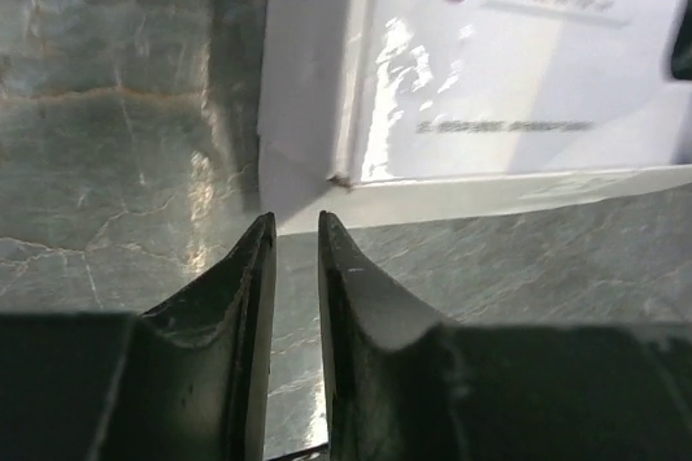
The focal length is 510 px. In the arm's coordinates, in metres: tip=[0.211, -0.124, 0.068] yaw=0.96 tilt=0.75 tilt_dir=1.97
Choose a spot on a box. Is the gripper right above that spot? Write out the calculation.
Box: pixel (486, 49)
Where the gripper would land: (232, 176)
Error right in the picture ~ 0.063 m
Error up in the picture ~ 0.050 m
Picture right, in the arm's axes = (cos(yaw), sin(yaw)) = (cos(0.96), sin(0.96)) = (0.574, 0.819)
Picture up, in the arm's axes = (-sin(yaw), cos(yaw)) = (-0.819, 0.574)
Move = error right * picture right + error up * picture up = 0.063 * (0.574, 0.819) + 0.050 * (-0.819, 0.574) = (-0.005, 0.080) m
Target = tip + move = (0.211, -0.124) + (-0.005, 0.080) = (0.206, -0.044) m
Length of the move = sqrt((-0.005)**2 + 0.080**2) = 0.080 m
Lined up (within 0.02 m)? 0.080 >= 0.02, so no
